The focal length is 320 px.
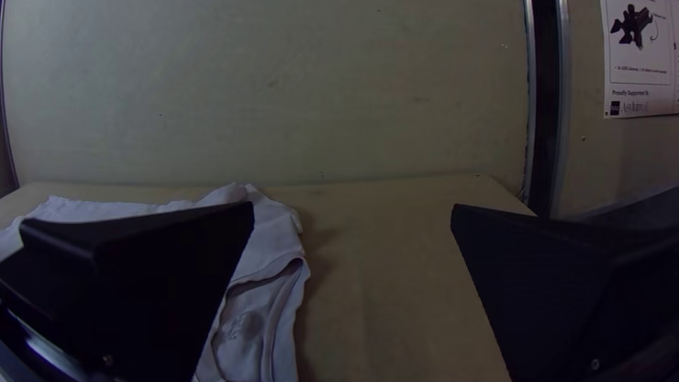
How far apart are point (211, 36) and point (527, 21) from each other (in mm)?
607

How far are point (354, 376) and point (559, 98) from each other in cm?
61.5

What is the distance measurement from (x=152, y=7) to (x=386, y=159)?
0.565 metres

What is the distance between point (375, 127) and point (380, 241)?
0.802ft

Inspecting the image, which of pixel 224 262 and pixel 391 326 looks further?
pixel 391 326

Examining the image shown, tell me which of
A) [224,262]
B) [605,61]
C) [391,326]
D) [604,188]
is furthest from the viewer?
[604,188]

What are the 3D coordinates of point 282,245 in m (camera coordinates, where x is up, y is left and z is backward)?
(-0.061, 0.063, -0.342)

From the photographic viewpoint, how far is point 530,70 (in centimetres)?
49.3

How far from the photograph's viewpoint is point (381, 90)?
0.526m

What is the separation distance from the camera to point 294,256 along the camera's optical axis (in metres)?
0.320

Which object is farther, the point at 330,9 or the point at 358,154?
the point at 358,154

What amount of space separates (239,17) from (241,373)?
1.772 ft

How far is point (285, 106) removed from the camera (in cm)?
54.2

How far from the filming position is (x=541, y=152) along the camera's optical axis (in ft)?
1.805

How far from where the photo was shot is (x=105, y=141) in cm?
58.3

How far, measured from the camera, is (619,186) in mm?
574

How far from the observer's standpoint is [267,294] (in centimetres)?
28.2

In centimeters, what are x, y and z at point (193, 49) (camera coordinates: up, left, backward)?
(25.6, 28.3, -50.8)

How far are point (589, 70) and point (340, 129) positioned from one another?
0.546 metres

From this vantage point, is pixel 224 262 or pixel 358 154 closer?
pixel 224 262

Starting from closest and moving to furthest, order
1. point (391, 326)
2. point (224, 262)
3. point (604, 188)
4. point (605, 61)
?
point (224, 262) → point (391, 326) → point (605, 61) → point (604, 188)

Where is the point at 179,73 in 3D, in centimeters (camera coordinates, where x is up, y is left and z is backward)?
(21.5, 31.5, -52.5)

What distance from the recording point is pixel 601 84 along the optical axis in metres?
0.483
